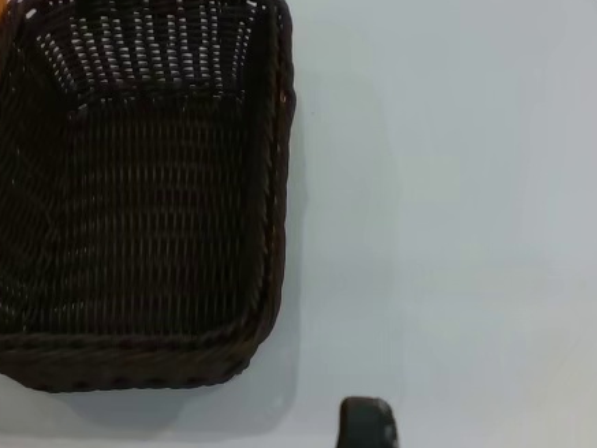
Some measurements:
Q: What's the range from the camera to point (19,10)?
A: 58.4 centimeters
Q: Point (41,435) is how far from point (185,25)?
A: 30.7 centimeters
Q: In three-dimensional space, how far apart are point (239,358) and point (216,11)?
A: 28.0 centimeters
